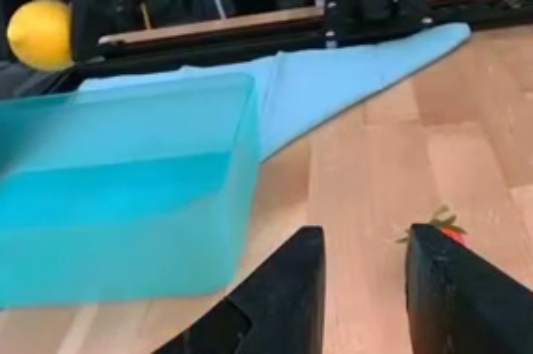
[request] If the lemon were shoved to the right across the picture, would it head toward the middle or the edge?
[reply] the middle
[request] Does the right side of the frame lie nearer to the lemon than the left side does?
[reply] no
